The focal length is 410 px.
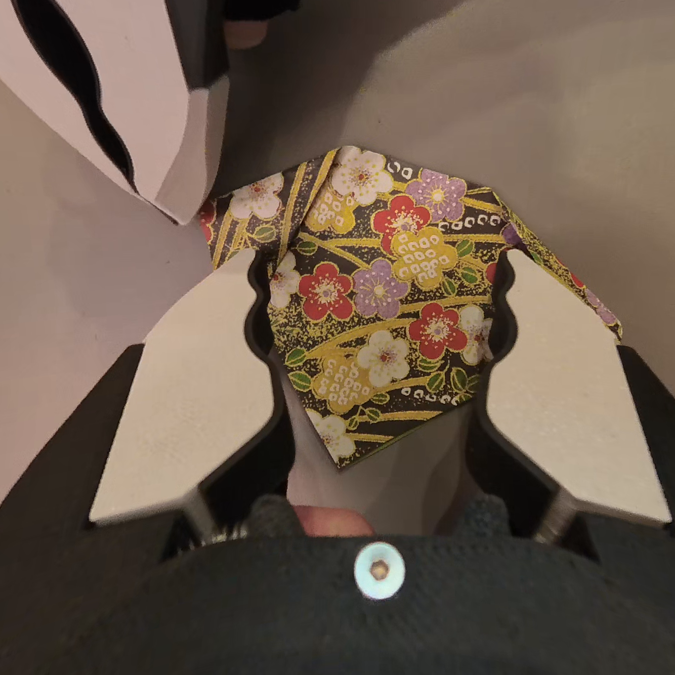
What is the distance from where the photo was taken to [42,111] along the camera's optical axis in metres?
0.109

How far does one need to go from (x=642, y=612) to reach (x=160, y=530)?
61 mm

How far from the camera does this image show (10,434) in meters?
0.167

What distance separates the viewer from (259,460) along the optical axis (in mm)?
73

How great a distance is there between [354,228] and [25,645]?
0.390 ft

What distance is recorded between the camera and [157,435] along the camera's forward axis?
76 mm

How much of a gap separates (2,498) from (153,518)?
0.145 m

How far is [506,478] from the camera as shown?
6.8cm

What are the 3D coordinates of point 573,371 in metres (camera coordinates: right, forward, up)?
(0.048, 0.078, -0.006)

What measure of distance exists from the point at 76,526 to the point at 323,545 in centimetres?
3.6

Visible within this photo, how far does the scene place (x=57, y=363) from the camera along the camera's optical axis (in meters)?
0.160

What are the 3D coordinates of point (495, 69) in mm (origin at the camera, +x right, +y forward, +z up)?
(55, 125, 93)

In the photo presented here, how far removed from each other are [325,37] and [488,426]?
13.7 cm

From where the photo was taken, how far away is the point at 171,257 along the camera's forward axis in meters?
0.149

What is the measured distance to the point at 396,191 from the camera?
0.444 ft

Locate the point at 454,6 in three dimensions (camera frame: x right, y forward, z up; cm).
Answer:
(4.0, 12.3, 11.4)

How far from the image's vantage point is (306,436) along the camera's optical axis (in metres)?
0.156
